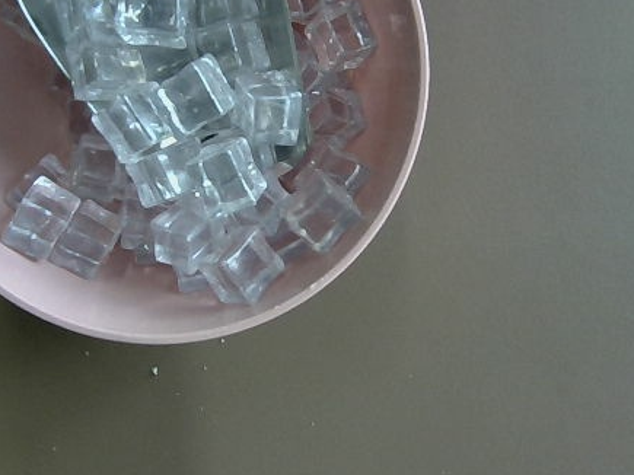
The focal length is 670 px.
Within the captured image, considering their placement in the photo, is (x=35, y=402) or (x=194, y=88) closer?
(x=194, y=88)

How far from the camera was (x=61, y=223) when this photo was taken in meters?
0.268

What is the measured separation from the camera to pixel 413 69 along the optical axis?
0.243m

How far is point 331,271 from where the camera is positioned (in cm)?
24.0

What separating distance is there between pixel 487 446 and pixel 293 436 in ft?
0.310

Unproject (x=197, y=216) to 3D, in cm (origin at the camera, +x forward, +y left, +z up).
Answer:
(25.0, 4.5, 0.8)

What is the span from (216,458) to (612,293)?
210 millimetres

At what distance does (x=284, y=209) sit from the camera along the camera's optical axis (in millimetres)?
261

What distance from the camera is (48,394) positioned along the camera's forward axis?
331 millimetres

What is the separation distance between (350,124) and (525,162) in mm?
99

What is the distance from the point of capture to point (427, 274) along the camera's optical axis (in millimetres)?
335

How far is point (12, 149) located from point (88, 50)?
73 mm

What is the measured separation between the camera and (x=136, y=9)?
236mm

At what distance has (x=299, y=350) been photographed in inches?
13.15

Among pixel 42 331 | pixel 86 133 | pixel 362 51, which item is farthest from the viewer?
pixel 42 331

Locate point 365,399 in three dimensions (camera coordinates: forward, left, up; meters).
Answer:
(0.337, -0.023, -0.079)

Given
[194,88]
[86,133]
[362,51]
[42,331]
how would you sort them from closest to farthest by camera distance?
[194,88], [362,51], [86,133], [42,331]

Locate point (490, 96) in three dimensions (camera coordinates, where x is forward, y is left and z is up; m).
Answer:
(0.331, -0.085, 0.069)

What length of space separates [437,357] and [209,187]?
155 millimetres

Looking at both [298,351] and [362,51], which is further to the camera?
[298,351]

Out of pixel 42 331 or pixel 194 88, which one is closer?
pixel 194 88

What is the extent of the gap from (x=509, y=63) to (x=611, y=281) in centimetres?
11.8

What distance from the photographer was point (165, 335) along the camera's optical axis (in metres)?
0.240
